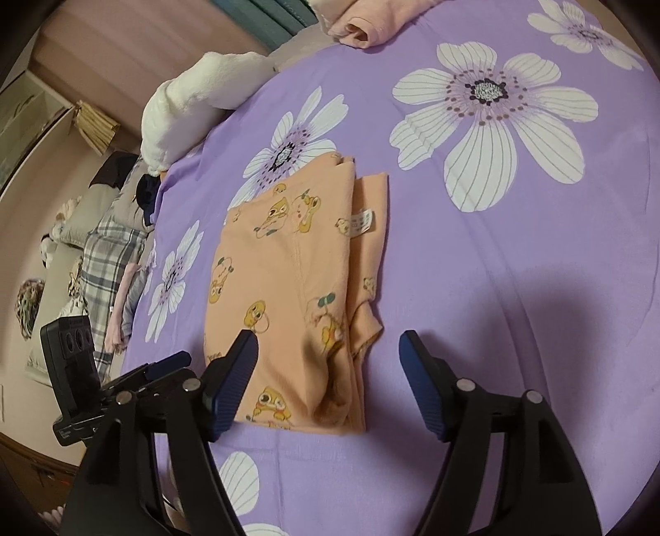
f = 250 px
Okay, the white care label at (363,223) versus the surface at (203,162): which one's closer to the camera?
the white care label at (363,223)

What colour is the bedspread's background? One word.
Purple

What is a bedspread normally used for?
It is used to cover a bed.

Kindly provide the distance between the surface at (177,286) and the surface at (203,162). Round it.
33 cm

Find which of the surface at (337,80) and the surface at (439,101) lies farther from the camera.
the surface at (337,80)

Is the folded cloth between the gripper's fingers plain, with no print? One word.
No

